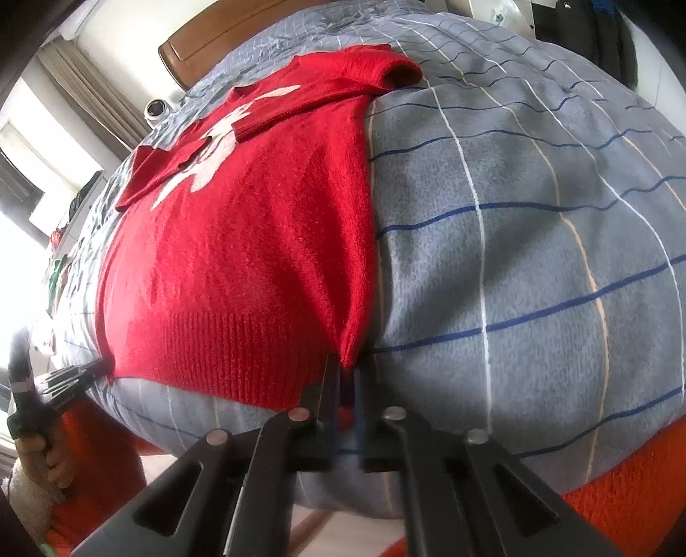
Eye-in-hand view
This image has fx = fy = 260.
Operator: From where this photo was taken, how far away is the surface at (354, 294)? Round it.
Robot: 11 cm
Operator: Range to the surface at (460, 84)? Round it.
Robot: 16 cm
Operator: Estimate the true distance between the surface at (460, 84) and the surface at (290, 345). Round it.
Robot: 24 cm
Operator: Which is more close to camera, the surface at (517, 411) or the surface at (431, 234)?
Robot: the surface at (517, 411)
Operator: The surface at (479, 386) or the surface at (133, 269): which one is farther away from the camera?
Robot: the surface at (133, 269)
